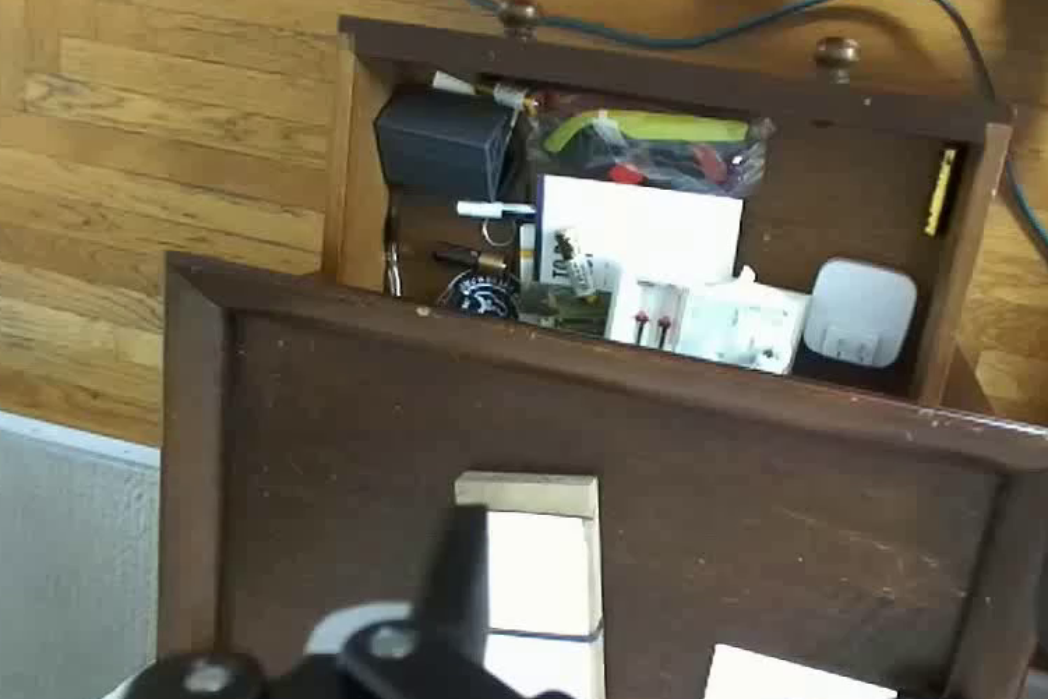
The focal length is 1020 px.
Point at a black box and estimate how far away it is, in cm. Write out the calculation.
Pixel: (438, 130)
Edge pixels: (375, 133), (509, 154)
Span in the image = sqrt((509 - 375)**2 + (154 - 133)**2) = 136 px
True span ~ 8.4 cm
Distance = focal length * true span / span in the image = 1020 * 8.4 / 136 = 63.0 cm
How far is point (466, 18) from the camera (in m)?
1.181
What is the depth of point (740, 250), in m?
0.633
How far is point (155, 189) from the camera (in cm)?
134.6
